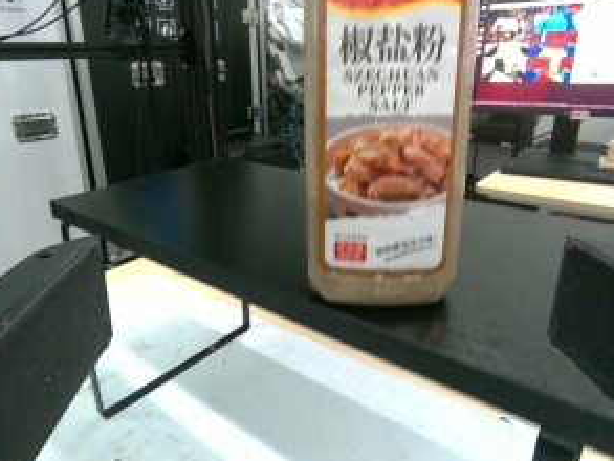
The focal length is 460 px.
Input: Between point (252, 208) and point (499, 304), which is further from where the shot was taken? Answer in JSON.
Output: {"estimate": "point (252, 208)"}
Input: Between point (466, 74) and point (193, 145), which is further from where the shot was taken? Answer in JSON.
Output: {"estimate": "point (193, 145)"}
Input: Between point (17, 279) and point (466, 53), which is further from where the shot was taken? Answer in JSON.
Output: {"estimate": "point (466, 53)"}
Input: quick q: point (137, 453) under 18 centimetres from the cam? Answer in JSON.
Output: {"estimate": false}
Input: From point (466, 74), how far is point (466, 53)? Measure in cm. Answer in JSON.
Output: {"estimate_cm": 0.8}
